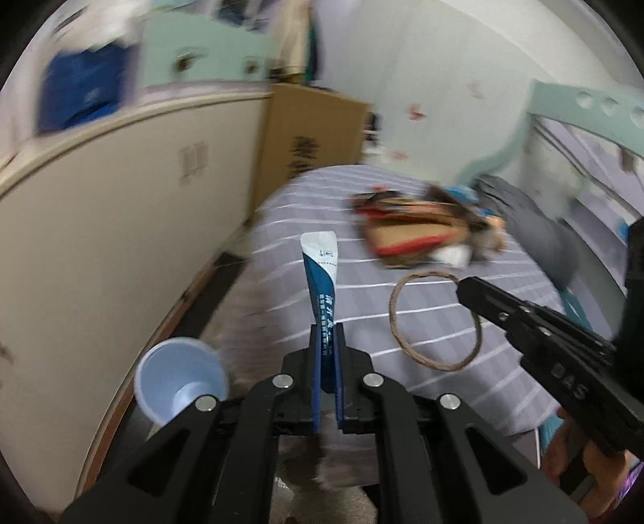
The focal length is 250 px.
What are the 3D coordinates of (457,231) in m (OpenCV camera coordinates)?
(0.152, -0.043, 0.252)

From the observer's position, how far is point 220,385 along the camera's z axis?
1.698 ft

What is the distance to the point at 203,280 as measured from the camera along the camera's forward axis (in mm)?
1034

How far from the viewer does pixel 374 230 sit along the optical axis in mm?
256

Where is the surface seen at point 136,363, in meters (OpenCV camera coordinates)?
(-0.649, 0.327, 0.627)

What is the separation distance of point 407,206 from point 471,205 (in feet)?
0.37

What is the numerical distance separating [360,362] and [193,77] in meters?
0.90

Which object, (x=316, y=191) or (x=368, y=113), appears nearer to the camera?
(x=316, y=191)

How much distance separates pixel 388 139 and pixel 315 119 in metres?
0.82

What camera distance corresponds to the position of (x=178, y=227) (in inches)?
28.20

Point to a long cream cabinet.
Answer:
(101,242)

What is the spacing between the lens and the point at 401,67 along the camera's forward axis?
1.18m

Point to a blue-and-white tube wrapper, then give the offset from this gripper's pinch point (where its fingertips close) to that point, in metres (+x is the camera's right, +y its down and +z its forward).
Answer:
(322, 274), offset (0.000, -0.032, 0.007)

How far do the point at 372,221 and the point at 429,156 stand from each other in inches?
65.08

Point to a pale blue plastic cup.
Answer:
(181, 383)

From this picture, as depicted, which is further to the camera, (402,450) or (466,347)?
(466,347)

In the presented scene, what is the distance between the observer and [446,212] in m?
0.26

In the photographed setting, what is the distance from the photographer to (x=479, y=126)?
1.29 metres

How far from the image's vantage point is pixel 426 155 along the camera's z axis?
1.55m

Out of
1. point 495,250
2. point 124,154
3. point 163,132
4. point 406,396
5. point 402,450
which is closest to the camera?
point 402,450
